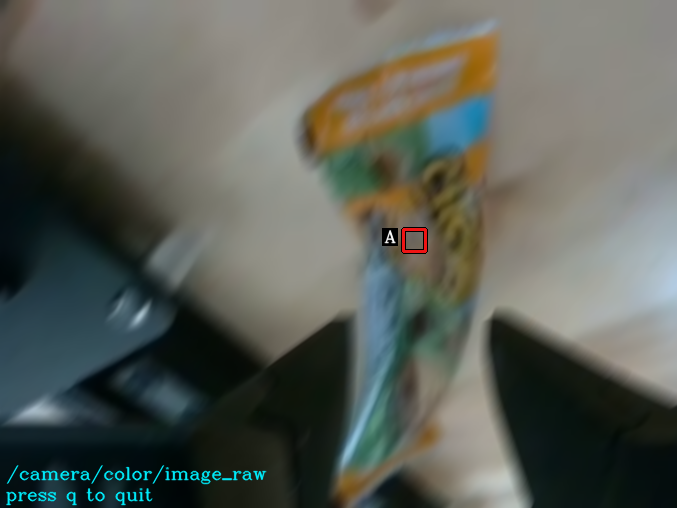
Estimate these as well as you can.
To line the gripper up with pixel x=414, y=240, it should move 0.2 centimetres to the left and 2.1 centimetres up.
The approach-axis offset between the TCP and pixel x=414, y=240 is 1.3 centimetres.
